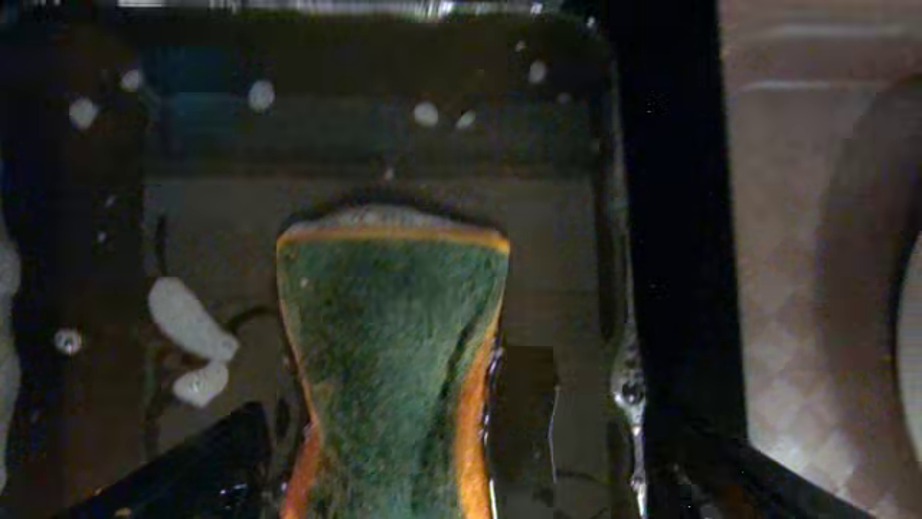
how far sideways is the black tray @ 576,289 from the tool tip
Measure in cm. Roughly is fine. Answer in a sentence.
It comes to 3 cm right.
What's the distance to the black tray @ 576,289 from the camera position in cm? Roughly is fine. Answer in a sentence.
It's roughly 13 cm from the lens.
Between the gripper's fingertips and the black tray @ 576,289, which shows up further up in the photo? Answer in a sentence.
The black tray @ 576,289 is further up in the photo.
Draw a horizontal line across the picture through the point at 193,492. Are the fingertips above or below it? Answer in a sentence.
In the picture, the fingertips are above the point at 193,492.
